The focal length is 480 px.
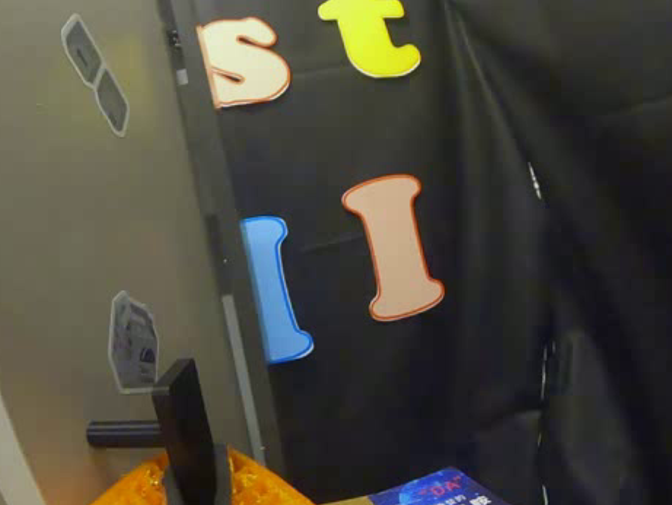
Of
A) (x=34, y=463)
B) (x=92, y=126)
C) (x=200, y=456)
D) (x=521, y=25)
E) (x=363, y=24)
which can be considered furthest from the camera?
(x=363, y=24)

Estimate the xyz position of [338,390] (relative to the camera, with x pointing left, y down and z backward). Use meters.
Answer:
(-0.017, 0.307, -0.896)

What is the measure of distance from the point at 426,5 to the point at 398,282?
2.519ft

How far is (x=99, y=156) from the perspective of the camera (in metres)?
0.159

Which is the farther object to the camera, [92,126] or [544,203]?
[544,203]

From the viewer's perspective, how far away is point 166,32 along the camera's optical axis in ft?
0.982

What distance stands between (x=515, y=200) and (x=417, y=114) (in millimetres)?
291

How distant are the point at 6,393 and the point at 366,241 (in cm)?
84.9

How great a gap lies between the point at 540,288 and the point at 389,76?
59.3 cm

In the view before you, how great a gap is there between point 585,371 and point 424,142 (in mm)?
629

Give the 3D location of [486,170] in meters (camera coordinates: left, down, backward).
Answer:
(-0.338, -0.197, -0.977)

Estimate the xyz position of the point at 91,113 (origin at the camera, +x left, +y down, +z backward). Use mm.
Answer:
(92, -63, -156)

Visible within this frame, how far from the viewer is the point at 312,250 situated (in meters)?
0.886

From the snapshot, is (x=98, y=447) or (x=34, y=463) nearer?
(x=34, y=463)

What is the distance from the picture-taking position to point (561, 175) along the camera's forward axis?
0.824m

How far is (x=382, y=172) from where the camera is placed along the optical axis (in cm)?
93.9

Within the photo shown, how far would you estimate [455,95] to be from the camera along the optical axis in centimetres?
100.0

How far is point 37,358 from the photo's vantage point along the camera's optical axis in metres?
0.099

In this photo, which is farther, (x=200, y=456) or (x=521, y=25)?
(x=521, y=25)

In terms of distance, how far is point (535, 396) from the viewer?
908mm

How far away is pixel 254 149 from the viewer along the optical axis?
33.94 inches

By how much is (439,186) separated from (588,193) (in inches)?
12.90

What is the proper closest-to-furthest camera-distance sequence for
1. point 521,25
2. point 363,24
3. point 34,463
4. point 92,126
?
1. point 34,463
2. point 92,126
3. point 521,25
4. point 363,24
